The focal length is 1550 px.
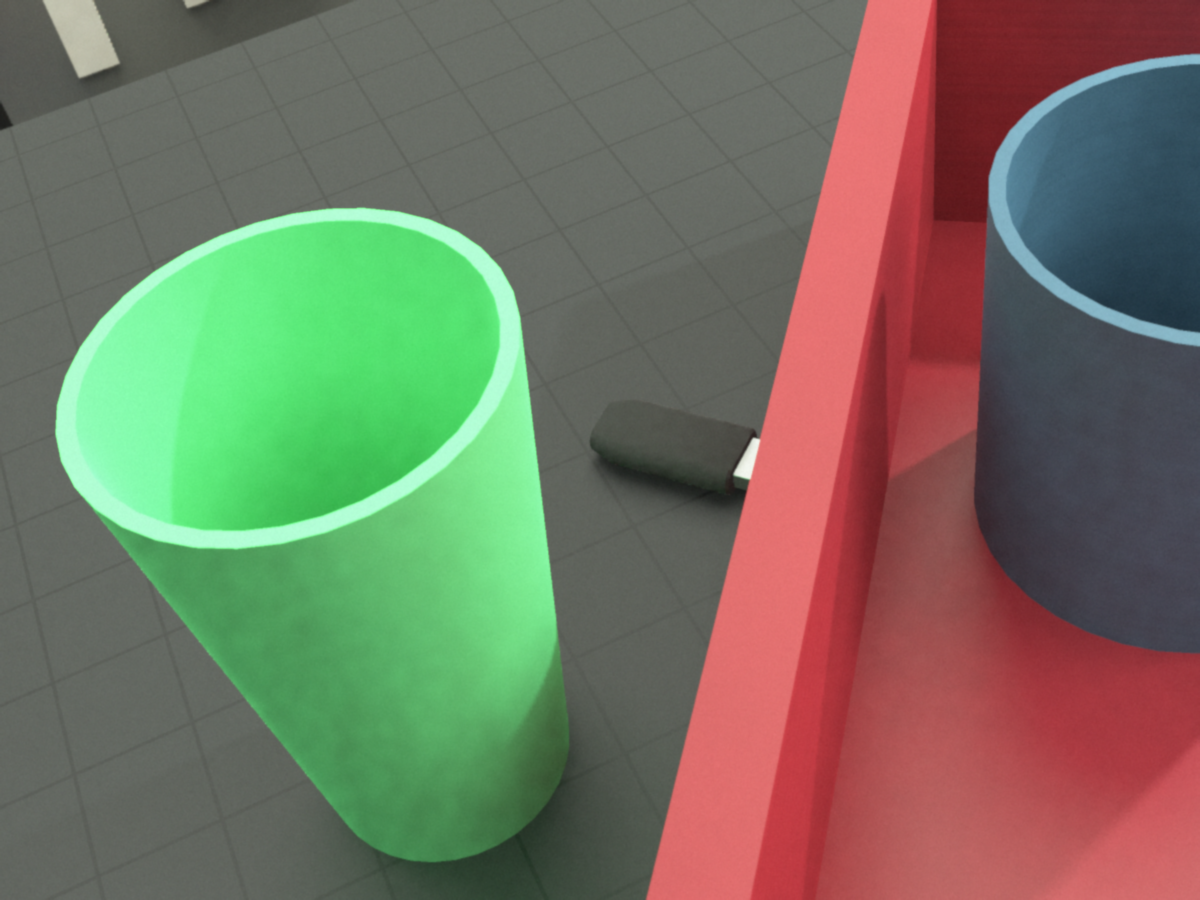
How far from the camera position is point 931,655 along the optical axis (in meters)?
0.315

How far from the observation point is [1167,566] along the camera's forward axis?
0.288m

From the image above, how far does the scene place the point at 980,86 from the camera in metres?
0.368

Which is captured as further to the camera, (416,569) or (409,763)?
(409,763)

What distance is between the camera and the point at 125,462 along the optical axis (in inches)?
9.84

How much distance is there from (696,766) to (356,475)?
0.103 m

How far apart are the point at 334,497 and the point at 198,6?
5.573ft

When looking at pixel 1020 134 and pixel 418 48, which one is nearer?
pixel 1020 134

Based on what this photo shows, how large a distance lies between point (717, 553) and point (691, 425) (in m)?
0.033

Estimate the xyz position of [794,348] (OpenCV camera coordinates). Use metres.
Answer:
(0.035, -0.018, 0.277)

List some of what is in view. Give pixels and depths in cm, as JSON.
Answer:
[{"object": "cup", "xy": [378, 589], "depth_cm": 22.7}]

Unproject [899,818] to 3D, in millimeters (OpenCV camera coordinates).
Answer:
(56, 69, 292)

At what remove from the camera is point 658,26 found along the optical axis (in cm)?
48.5

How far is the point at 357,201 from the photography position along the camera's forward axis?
0.448m

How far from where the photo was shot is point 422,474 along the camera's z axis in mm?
217

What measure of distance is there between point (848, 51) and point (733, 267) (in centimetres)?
9.8

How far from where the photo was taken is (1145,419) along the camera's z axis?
263mm

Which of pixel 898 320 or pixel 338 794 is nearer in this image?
pixel 338 794
